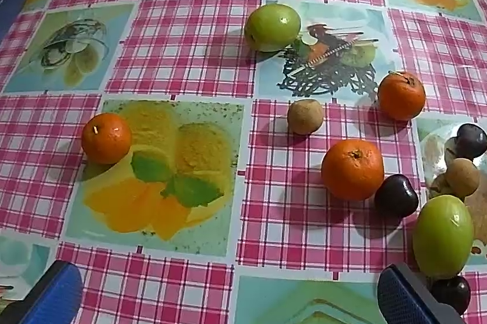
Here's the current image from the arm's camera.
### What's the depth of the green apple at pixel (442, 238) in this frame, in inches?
Its depth is about 6.8 in.

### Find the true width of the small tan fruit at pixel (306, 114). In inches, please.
roughly 1.0 in

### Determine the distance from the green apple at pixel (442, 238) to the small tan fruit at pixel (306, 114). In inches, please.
About 4.6 in.

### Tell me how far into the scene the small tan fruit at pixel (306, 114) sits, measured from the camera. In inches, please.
It's about 9.1 in away.

